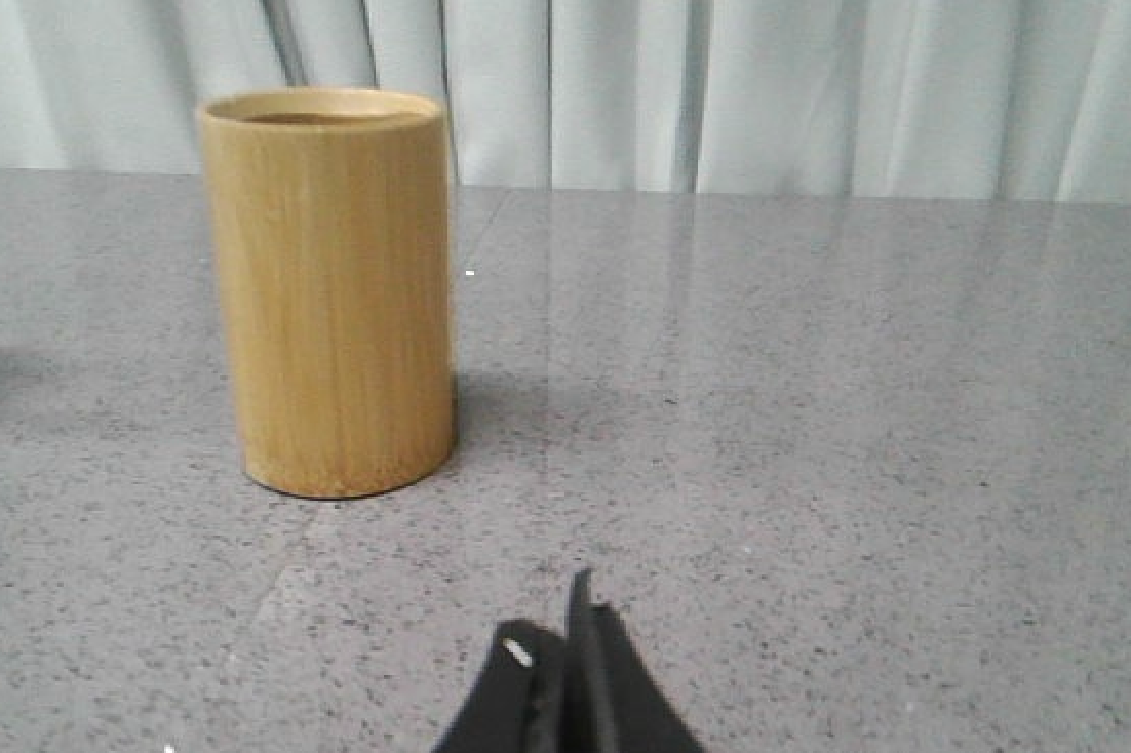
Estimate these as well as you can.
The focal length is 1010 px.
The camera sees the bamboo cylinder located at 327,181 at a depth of 31.1 centimeters.
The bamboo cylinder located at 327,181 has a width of 7.7 centimeters.
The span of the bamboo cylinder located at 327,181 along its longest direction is 14.8 centimeters.
